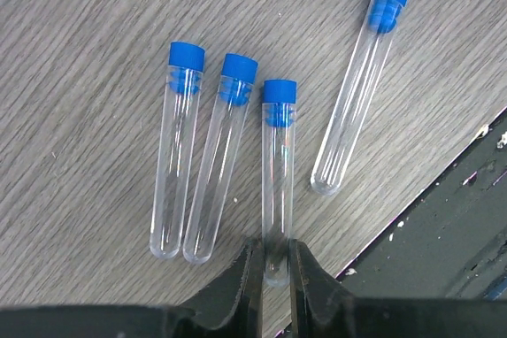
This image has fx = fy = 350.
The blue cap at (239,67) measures 1.2 cm across.
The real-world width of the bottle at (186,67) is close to 1.3 cm.
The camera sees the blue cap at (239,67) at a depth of 12.7 cm.
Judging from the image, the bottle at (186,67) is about 8.7 cm long.
